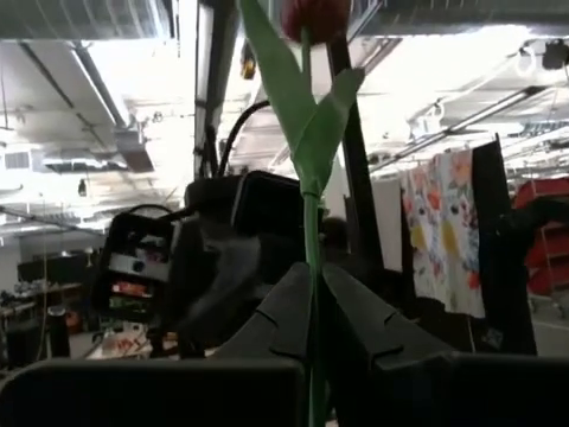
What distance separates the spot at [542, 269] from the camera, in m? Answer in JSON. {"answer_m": 3.91}
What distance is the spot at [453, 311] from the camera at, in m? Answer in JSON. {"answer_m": 2.91}
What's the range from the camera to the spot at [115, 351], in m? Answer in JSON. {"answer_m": 1.84}
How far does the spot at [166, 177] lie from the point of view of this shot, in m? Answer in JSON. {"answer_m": 5.56}
